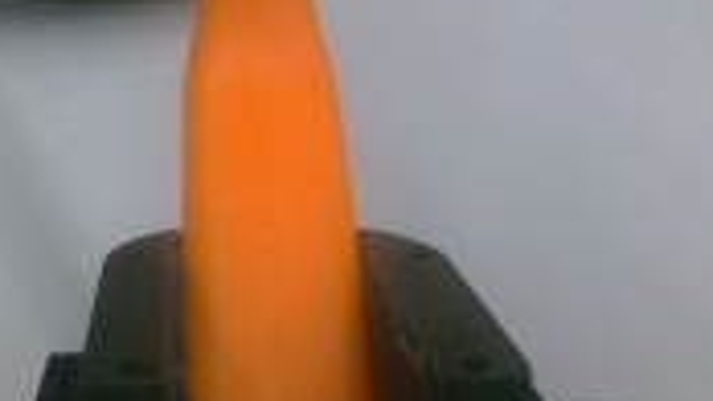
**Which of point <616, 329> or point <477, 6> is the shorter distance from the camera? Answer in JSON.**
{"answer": "point <616, 329>"}

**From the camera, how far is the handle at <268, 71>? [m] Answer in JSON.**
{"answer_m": 0.092}

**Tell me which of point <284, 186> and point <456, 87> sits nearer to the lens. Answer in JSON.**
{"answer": "point <284, 186>"}

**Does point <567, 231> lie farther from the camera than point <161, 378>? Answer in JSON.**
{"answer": true}

